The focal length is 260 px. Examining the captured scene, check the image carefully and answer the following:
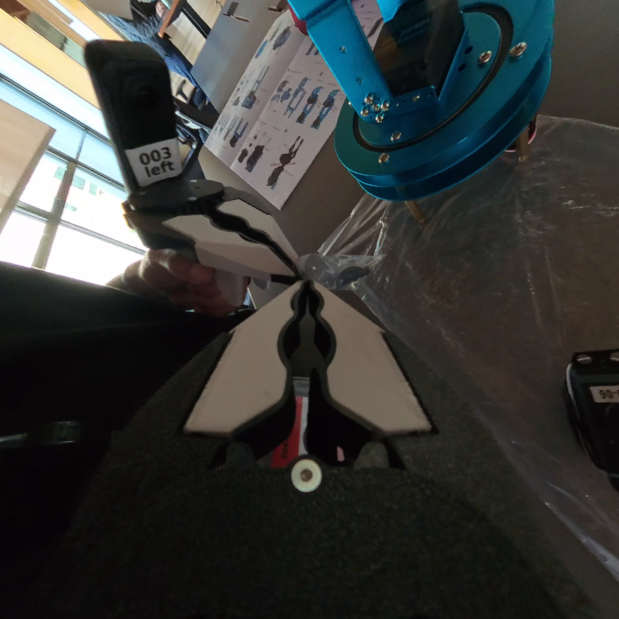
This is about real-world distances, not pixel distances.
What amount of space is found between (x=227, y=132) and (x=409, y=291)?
1.688 ft

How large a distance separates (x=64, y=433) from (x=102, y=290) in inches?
5.62

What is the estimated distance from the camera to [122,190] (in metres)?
3.214

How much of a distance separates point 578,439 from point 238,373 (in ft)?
0.557

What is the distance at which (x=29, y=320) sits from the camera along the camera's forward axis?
211 millimetres

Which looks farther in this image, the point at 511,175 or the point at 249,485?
the point at 511,175

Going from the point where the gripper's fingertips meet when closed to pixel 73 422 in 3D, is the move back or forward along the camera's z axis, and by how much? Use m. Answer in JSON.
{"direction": "forward", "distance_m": 0.029}

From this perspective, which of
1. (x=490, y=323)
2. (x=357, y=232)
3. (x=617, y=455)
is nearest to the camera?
(x=617, y=455)

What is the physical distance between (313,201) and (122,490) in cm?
30.8

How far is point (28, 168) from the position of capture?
2.034m

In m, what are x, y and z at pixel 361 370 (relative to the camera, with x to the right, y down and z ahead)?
(0.016, 0.019, 0.080)

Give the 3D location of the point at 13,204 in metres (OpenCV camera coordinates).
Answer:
(-1.993, -0.703, 1.746)

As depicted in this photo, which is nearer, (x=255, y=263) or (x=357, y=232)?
(x=255, y=263)

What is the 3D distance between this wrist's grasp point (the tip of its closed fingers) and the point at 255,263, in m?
0.032

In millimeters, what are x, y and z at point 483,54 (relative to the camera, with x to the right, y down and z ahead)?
(90, -132, 134)

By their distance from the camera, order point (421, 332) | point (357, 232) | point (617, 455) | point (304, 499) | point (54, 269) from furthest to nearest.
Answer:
point (54, 269) → point (357, 232) → point (421, 332) → point (617, 455) → point (304, 499)

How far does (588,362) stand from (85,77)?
5191 millimetres

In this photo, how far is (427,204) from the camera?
0.703 ft

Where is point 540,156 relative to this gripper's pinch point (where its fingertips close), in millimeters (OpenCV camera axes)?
(154, -86, 20)

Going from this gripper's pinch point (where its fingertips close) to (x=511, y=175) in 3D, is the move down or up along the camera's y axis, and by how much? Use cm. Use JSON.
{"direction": "up", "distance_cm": 7.8}

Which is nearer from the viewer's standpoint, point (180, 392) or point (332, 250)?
point (180, 392)

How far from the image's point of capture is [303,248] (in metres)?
0.300

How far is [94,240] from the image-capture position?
239.1 cm

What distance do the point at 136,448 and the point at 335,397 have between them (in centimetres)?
4.9

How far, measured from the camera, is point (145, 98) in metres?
0.170

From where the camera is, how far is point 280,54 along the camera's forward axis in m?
0.442

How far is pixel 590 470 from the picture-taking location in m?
0.126
